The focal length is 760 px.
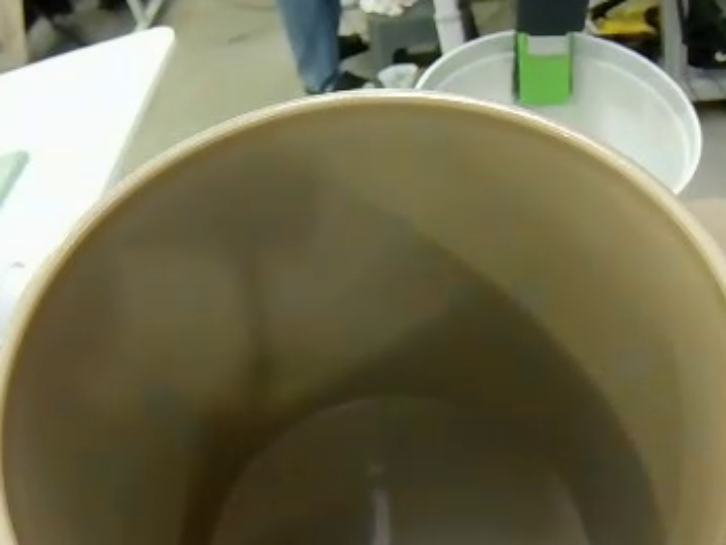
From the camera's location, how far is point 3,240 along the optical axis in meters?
0.844

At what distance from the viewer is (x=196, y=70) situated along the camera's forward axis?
2772 mm

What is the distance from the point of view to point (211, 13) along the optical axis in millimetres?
3109

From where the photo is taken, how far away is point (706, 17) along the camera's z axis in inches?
77.07

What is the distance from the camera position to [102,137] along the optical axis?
3.121ft

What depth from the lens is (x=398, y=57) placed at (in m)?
2.019

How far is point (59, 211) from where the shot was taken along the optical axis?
0.856m

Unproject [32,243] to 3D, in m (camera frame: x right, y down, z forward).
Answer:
(-0.379, -0.036, 0.826)

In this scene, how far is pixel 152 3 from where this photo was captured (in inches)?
129.85

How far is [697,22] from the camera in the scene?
196.0 cm
